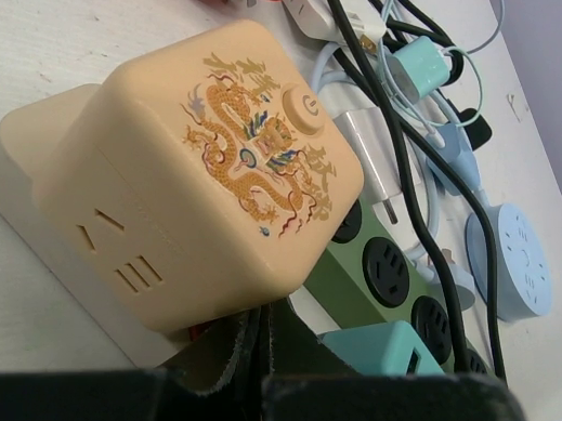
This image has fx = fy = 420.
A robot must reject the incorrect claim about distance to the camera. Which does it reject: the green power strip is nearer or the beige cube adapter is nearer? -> the green power strip is nearer
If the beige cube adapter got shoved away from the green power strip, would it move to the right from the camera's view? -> no
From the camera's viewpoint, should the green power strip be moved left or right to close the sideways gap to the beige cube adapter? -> left
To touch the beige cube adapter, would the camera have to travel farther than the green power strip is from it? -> no
